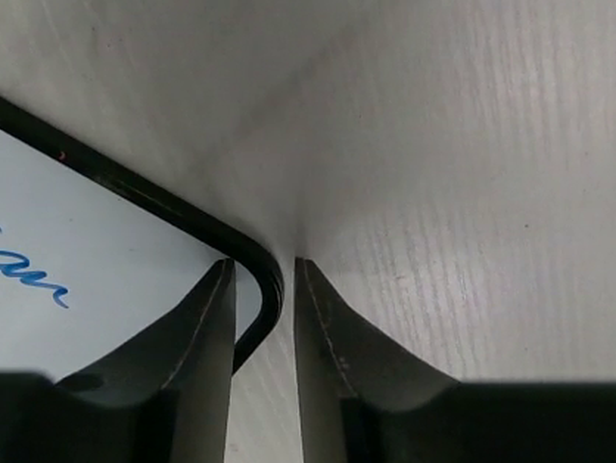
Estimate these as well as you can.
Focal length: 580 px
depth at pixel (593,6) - 4.4 inches
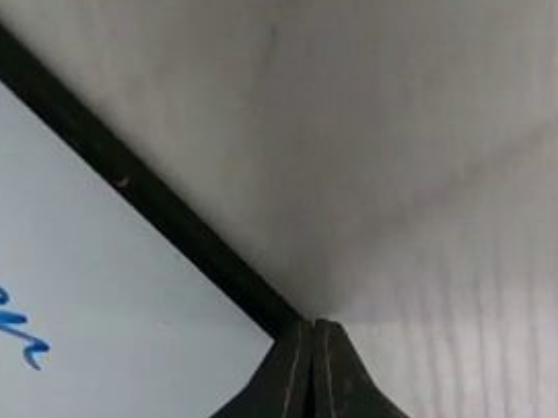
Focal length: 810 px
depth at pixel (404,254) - 5.7 inches
